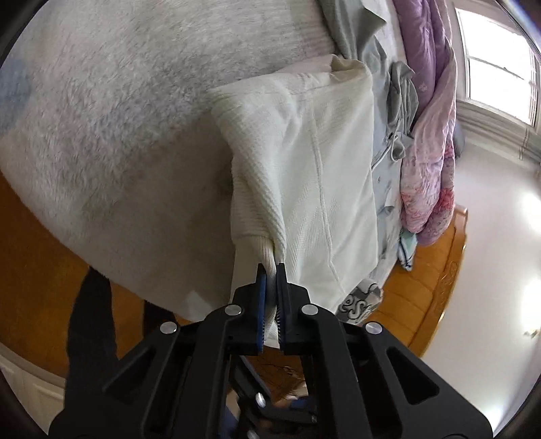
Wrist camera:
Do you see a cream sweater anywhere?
Yes.
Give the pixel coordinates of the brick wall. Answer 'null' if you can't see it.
null
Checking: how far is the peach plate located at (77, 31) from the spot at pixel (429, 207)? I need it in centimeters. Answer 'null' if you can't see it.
null
